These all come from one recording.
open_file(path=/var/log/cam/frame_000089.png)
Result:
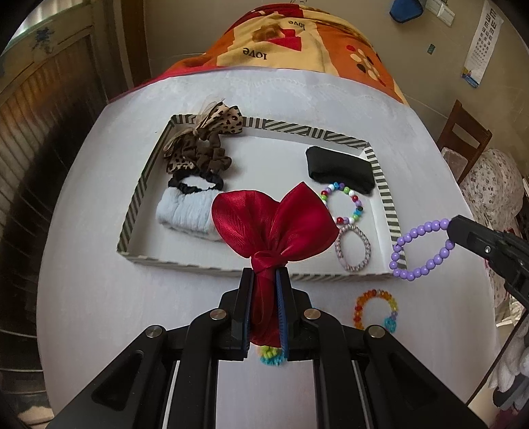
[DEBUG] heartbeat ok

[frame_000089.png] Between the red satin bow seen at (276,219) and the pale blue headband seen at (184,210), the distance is 11.8 cm.
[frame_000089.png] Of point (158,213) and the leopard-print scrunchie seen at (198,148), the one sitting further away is the leopard-print scrunchie seen at (198,148).
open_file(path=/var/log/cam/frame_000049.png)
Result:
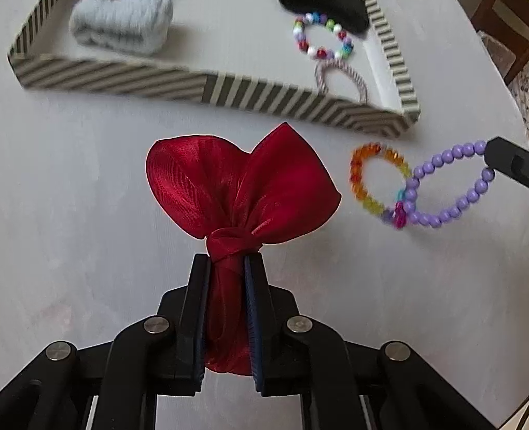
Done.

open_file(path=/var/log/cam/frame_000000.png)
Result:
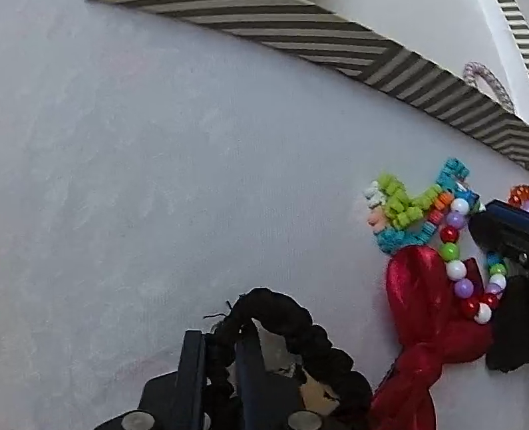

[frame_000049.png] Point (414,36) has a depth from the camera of 36.2 cm.
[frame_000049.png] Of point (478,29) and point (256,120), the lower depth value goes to point (256,120).
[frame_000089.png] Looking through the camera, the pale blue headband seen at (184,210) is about 20.3 cm away.
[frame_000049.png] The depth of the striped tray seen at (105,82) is 18.6 cm.
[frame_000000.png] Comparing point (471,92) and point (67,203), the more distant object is point (471,92).
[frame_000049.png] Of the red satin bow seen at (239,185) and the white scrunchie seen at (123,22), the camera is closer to the red satin bow.
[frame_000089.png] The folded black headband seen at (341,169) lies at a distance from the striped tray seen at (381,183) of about 6.9 cm.
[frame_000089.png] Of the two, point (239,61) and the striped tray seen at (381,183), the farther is point (239,61).
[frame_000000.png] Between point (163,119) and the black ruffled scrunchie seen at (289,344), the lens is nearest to the black ruffled scrunchie seen at (289,344).
